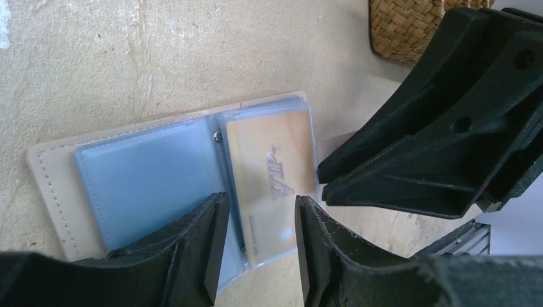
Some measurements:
The spot at pixel [463, 54] lies at roughly 14.2 centimetres from the camera.
A straight line from the spot at pixel [271, 254] to the spot at pixel [463, 54] would be 15.8 centimetres long.
Seen from the camera, the spot at pixel [170, 235] lies at a depth of 8.6 centimetres.
In this photo, of the spot at pixel [481, 87] and the spot at pixel [356, 63], the one closer to the camera is the spot at pixel [481, 87].
The Euclidean distance from the spot at pixel [481, 87] to the spot at pixel [170, 235] measures 14.3 centimetres.
In this image, the depth of the spot at pixel [337, 41] is roughly 23.1 centimetres.
